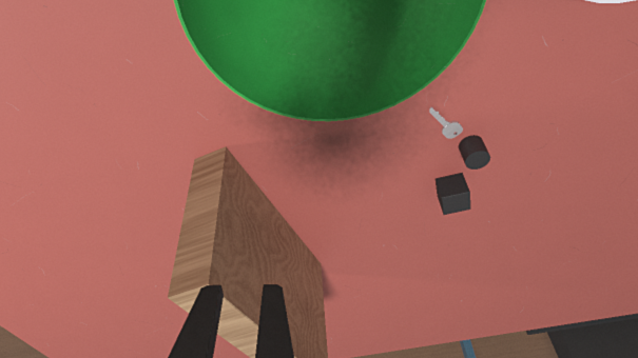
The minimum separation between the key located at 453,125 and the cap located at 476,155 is 11mm.
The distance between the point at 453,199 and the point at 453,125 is 84mm.
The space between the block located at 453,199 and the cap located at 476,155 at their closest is 27mm.
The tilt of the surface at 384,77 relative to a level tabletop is 67°.
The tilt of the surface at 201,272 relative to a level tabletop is 90°.
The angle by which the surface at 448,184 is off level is 90°.
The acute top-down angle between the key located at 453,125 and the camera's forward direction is 40°.
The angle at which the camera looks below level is 45°.
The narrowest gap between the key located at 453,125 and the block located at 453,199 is 56mm.
